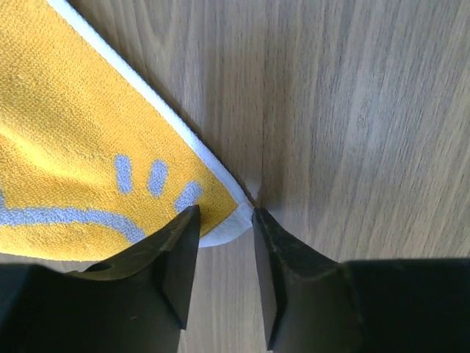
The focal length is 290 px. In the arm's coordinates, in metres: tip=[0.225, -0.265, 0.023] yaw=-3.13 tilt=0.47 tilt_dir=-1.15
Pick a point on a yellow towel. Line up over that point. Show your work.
Yellow towel: at (101, 165)
Going straight down, the gripper lands at: (227, 209)
Gap right in the image ~ -0.062 m
Gap up in the image ~ 0.026 m
Image right, in the arm's axes = (cos(yaw), sin(yaw)) = (cos(-3.13), sin(-3.13)) = (-1.000, -0.012)
Image up, in the arm's axes = (-sin(yaw), cos(yaw)) = (0.012, -1.000)
Move = gap right * image right + gap up * image up = -0.062 * (-1.000, -0.012) + 0.026 * (0.012, -1.000) = (0.062, -0.025) m
New position = tip + move = (0.225, -0.265) + (0.062, -0.025) = (0.287, -0.290) m
Distance to move = sqrt(0.062**2 + (-0.025)**2) = 0.067 m
Lined up before moving (within 0.02 m)? 0.067 >= 0.02, so no
